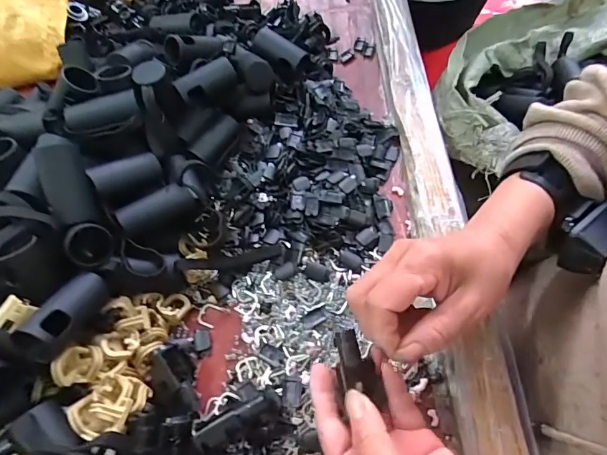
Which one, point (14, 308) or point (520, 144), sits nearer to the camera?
point (14, 308)

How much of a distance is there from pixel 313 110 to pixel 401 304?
0.271m

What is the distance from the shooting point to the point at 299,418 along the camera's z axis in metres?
0.295

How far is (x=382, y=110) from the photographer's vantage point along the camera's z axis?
459mm

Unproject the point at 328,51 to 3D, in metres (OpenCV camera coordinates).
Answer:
(0.032, -0.222, 0.513)

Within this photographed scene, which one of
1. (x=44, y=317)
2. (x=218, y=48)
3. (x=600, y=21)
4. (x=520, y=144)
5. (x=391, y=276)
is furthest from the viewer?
(x=600, y=21)

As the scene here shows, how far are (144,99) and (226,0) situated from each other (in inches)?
10.42

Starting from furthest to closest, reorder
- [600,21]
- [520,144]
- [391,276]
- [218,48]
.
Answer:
1. [600,21]
2. [218,48]
3. [520,144]
4. [391,276]

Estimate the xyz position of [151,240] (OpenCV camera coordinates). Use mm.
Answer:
(-128, 11, 346)

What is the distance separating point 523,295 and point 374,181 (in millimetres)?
176

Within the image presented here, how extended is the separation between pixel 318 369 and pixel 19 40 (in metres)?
0.501

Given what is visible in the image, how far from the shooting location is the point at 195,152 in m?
0.404

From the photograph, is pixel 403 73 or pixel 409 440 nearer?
pixel 409 440

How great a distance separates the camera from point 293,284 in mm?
345

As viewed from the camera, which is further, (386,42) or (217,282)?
(386,42)

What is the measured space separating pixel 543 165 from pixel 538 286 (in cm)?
13.5

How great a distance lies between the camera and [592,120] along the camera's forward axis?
290 millimetres

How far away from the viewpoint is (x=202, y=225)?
15.07 inches

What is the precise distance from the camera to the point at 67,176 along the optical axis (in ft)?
1.030

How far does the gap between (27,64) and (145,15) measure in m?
0.151

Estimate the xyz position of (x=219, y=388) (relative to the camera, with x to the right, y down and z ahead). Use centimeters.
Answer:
(-6.5, 12.6, 31.7)

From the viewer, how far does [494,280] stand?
23.9 cm

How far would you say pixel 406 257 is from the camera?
0.232 metres
